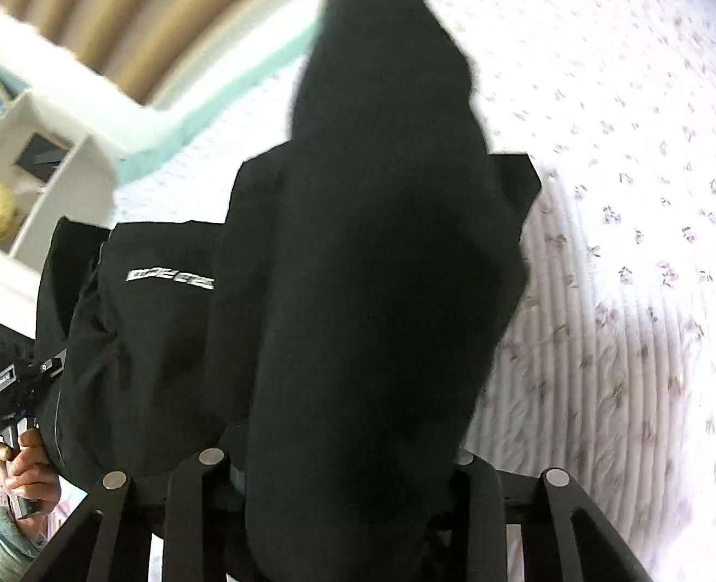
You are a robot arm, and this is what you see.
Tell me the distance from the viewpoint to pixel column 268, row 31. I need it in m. about 0.631 m
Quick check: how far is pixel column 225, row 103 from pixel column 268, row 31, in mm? about 225 mm
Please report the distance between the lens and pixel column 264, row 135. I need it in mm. about 474 mm
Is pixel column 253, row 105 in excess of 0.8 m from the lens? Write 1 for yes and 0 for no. 0
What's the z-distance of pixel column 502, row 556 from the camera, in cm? about 4.3 cm
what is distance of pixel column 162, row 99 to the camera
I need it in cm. about 79.8 cm
